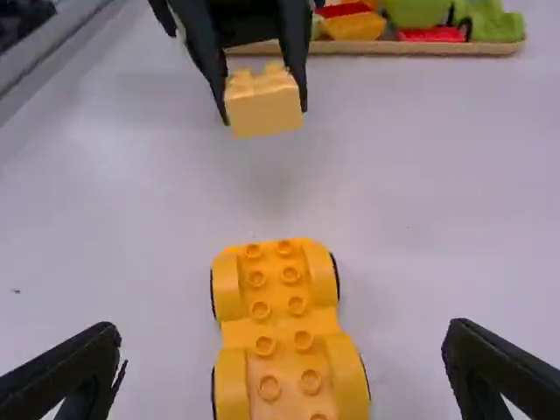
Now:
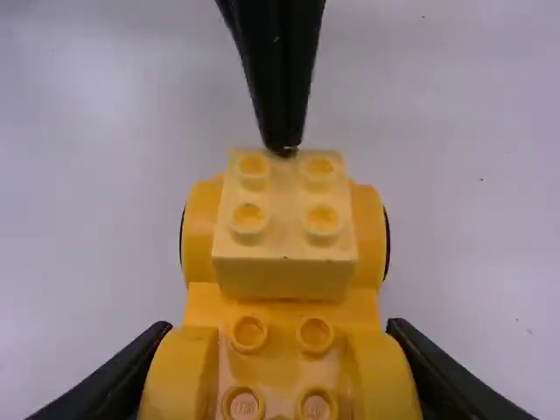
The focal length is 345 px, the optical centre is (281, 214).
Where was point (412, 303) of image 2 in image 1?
[361, 315]
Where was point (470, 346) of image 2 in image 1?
[398, 340]
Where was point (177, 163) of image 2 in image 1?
[198, 227]
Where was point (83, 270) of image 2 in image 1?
[142, 306]
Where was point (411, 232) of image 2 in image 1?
[362, 267]
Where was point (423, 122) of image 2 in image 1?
[372, 185]
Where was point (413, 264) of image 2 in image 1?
[362, 290]
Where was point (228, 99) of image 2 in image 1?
[231, 175]
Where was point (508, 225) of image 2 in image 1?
[428, 259]
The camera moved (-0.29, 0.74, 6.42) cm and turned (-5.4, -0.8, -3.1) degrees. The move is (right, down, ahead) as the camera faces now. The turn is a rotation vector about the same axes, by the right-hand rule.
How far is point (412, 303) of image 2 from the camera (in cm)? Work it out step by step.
In image 1: (361, 315)
Lens distortion: small
Corrected for the turn = (361, 315) rotated by (5.4, 0.8, 3.1) degrees = (360, 285)
Disparity in x = 360 − 412 = -52 px
Pixels from centre = 360 − 281 = 79 px
Depth = (focal length × move right − pixels from centre × move ahead) ÷ disparity = (345 × (-0.29) − 79 × 6.42) ÷ (-52) = (-100.05 − 507.18) ÷ (-52) = -607.23 ÷ (-52) = 11.7 cm
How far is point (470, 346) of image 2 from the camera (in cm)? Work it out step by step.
In image 1: (398, 340)
Lens distortion: small
Corrected for the turn = (398, 340) rotated by (5.4, 0.8, 3.1) degrees = (394, 311)
Disparity in x = 394 − 470 = -76 px
Pixels from centre = 394 − 281 = 113 px
Depth = (focal length × move right − pixels from centre × move ahead) ÷ disparity = (345 × (-0.29) − 113 × 6.42) ÷ (-76) = (-100.05 − 725.46) ÷ (-76) = -825.51 ÷ (-76) = 10.9 cm
